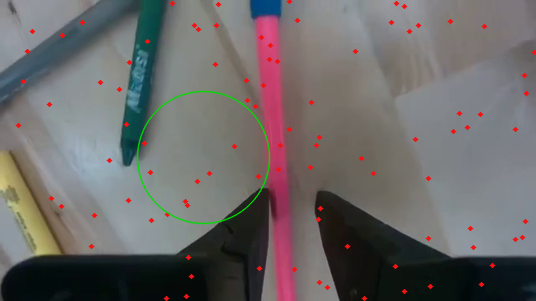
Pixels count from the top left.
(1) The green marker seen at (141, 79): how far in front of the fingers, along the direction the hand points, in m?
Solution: about 0.01 metres
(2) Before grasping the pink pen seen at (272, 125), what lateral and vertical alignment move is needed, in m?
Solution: 0.01 metres left, 0.03 metres up
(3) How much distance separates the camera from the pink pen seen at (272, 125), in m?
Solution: about 0.10 metres
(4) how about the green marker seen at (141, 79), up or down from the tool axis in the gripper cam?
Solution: up
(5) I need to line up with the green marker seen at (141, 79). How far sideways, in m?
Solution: 0.06 metres left
